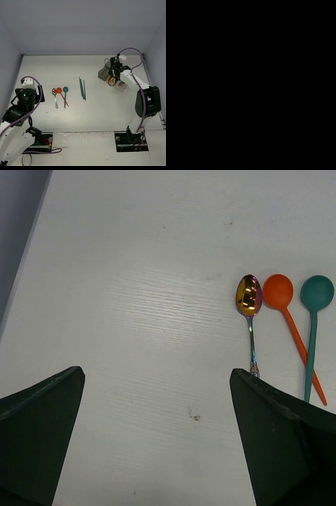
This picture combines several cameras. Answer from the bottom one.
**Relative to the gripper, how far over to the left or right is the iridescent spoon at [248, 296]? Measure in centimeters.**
10.7 cm right, approximately.

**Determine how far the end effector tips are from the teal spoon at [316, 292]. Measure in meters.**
About 0.289 m from the teal spoon at [316, 292].

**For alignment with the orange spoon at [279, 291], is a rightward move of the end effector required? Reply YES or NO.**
YES

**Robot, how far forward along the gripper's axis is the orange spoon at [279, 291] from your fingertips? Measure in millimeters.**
Looks like 190 mm.

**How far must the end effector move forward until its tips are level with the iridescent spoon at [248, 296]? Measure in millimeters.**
Still 182 mm.

